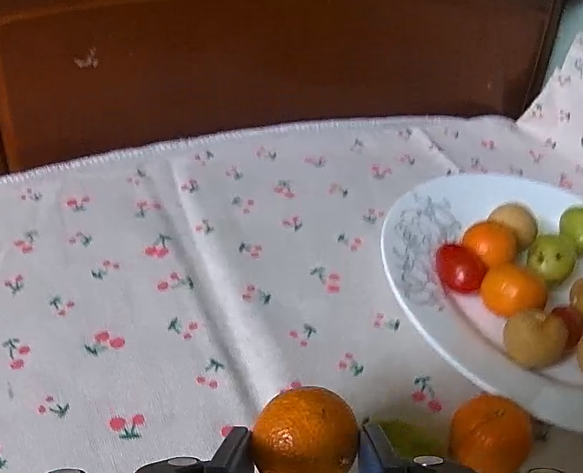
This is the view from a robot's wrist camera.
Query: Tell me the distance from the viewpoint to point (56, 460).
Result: 17.5 centimetres.
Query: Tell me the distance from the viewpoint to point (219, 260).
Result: 27.1 centimetres.
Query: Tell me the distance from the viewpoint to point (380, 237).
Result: 30.0 centimetres.
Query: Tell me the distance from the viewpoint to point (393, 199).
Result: 33.2 centimetres.
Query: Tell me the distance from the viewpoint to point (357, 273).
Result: 27.4 centimetres.
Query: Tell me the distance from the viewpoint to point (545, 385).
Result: 20.9 centimetres.
